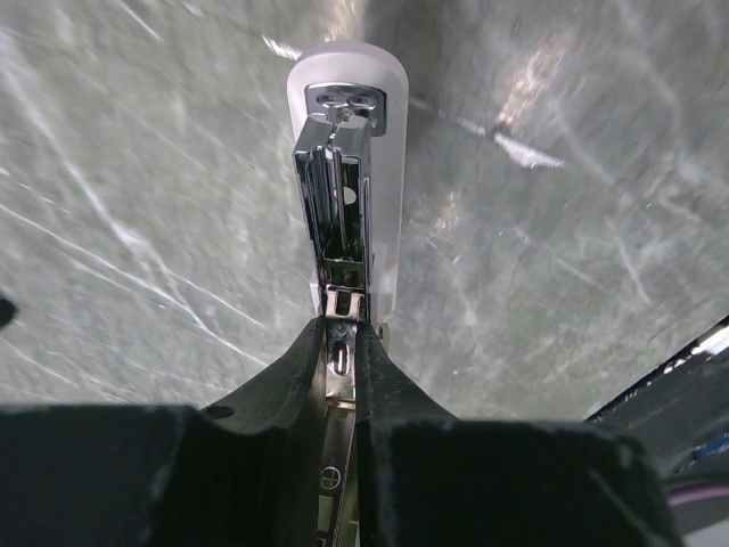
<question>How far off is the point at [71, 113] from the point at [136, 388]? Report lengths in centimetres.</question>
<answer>19.9</answer>
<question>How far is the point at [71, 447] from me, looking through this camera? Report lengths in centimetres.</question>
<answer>3.2</answer>
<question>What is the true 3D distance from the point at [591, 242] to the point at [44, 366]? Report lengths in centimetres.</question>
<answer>35.2</answer>
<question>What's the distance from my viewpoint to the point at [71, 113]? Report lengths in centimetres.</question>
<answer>17.9</answer>
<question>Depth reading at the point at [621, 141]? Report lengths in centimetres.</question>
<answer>15.0</answer>
